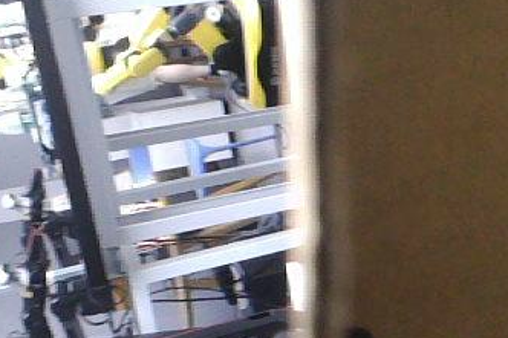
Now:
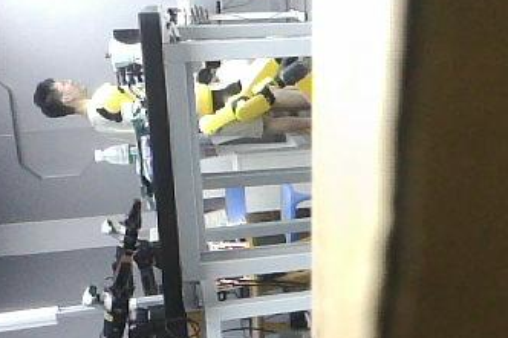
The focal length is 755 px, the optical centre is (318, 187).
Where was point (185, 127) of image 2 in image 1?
[81, 88]
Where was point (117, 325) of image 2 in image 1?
[37, 300]
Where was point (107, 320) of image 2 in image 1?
[26, 297]
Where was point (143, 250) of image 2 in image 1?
[51, 221]
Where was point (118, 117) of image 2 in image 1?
[2, 84]
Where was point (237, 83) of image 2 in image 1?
[126, 38]
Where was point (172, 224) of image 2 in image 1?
[82, 190]
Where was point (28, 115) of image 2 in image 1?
out of view
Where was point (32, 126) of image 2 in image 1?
out of view
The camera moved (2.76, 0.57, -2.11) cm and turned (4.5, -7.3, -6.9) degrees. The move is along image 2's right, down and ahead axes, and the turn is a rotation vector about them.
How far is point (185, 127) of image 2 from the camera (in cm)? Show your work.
Match in image 1: (81, 88)
Lens distortion: small
With the camera's turn undone = (81, 88) rotated by (-4.5, 7.3, 6.9) degrees = (194, 129)
Parallax in x = 194 − 185 = 9 px, too small to triangulate
Depth by eye ≈ 190.8 cm
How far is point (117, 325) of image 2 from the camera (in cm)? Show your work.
Match in image 1: (37, 300)
Lens distortion: small
With the camera's turn undone = (37, 300) rotated by (-4.5, 7.3, 6.9) degrees = (125, 327)
Parallax in x = 125 − 117 = 8 px, too small to triangulate
Depth by eye ≈ 215.8 cm
